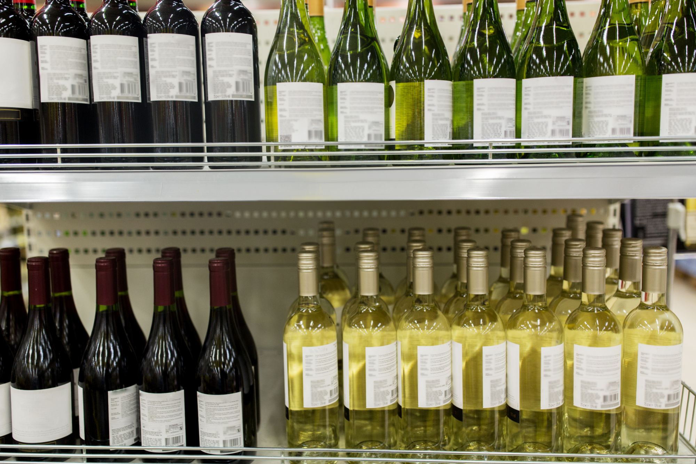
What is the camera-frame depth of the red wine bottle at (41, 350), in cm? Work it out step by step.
Opposite edges: (38, 256), (42, 443)
Physical size across the view ≈ 36.2 cm
Apparent size = √((42 - 38)² + (443 - 256)²) = 187 px
Focal length ≈ 480 px
Distance = focal length · physical size / apparent size = 480 · 36.2 / 187 = 92.9 cm
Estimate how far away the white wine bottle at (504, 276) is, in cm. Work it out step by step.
Opposite edges: (511, 228), (495, 307)
Physical size across the view ≈ 18.6 cm
Apparent size = √((511 - 495)² + (307 - 228)²) = 81 px
Distance = focal length · physical size / apparent size = 480 · 18.6 / 81 = 110.2 cm
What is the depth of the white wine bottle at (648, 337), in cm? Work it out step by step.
Opposite edges: (656, 246), (649, 454)
Physical size across the view ≈ 36.2 cm
Apparent size = √((656 - 649)² + (454 - 246)²) = 208 px
Distance = focal length · physical size / apparent size = 480 · 36.2 / 208 = 83.5 cm
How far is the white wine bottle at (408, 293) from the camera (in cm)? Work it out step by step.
Opposite edges: (417, 239), (397, 325)
Physical size across the view ≈ 19.7 cm
Apparent size = √((417 - 397)² + (325 - 239)²) = 88 px
Distance = focal length · physical size / apparent size = 480 · 19.7 / 88 = 107.5 cm
